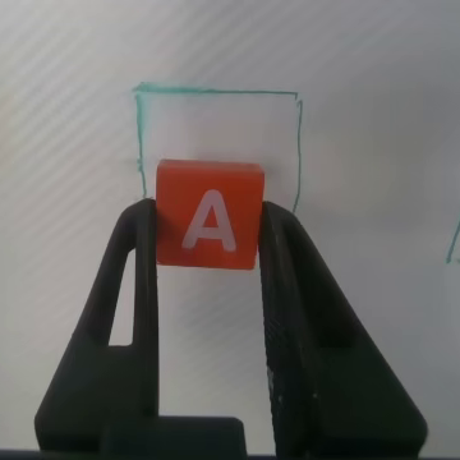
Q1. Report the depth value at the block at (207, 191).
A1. ~12 centimeters

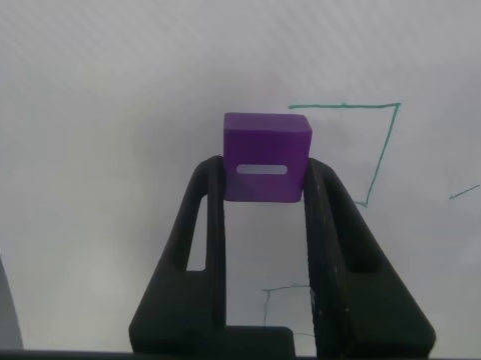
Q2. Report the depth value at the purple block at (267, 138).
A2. ~11 centimeters

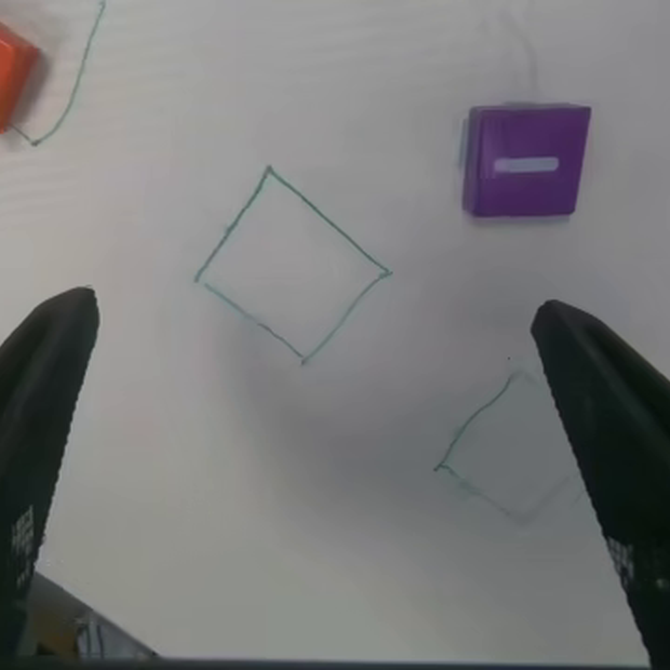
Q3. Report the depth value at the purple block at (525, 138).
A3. ~17 centimeters

